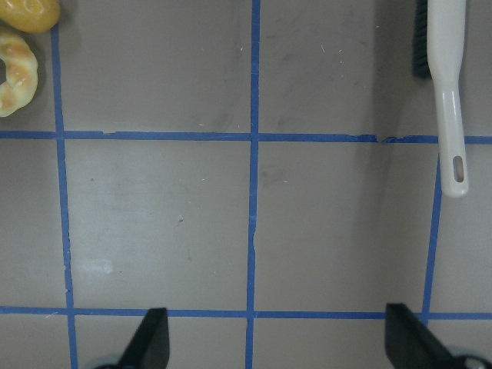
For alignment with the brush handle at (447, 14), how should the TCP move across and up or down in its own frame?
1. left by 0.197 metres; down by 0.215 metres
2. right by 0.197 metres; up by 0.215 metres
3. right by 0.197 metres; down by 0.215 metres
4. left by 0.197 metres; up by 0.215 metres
2. right by 0.197 metres; up by 0.215 metres
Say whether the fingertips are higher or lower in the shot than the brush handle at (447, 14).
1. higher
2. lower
2. lower
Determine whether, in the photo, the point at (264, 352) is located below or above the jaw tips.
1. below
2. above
1. below
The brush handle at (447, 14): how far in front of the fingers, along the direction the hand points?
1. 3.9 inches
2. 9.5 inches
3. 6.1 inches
2. 9.5 inches
